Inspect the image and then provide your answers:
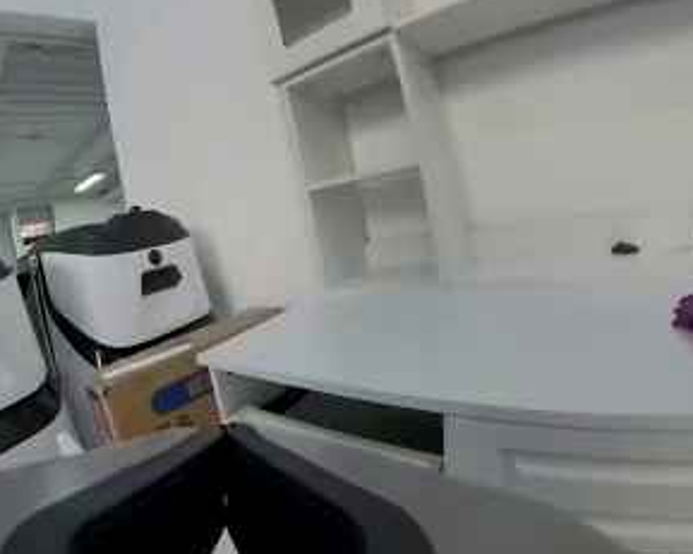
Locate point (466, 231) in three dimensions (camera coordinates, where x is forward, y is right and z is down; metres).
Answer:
(0.864, 0.283, -0.103)

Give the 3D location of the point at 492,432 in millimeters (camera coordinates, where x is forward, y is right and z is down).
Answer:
(331, 139, 143)

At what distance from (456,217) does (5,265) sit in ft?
3.51

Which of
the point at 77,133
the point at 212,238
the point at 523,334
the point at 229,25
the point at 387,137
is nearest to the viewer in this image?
the point at 523,334

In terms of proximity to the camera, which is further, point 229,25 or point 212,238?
point 212,238

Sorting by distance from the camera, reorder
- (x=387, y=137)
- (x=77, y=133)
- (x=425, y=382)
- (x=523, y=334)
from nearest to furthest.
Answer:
(x=425, y=382), (x=523, y=334), (x=387, y=137), (x=77, y=133)

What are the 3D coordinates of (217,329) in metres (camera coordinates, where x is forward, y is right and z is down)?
(0.973, -0.359, 0.154)

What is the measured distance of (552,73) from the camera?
691 millimetres

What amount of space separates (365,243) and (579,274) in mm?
511

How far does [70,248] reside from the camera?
0.87m

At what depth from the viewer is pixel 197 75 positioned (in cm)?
114.0

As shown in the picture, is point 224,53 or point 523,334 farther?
point 224,53

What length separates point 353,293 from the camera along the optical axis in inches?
31.69

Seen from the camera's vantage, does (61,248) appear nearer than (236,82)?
Yes

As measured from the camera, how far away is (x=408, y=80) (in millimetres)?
620

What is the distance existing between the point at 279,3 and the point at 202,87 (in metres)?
0.62

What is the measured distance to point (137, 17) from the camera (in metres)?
1.22

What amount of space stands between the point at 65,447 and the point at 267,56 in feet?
2.71

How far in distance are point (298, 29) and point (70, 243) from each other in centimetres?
87.8

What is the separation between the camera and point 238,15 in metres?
0.98

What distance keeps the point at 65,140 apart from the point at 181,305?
373.4 cm

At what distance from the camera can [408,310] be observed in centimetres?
64.0

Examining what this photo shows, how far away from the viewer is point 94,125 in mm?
3114
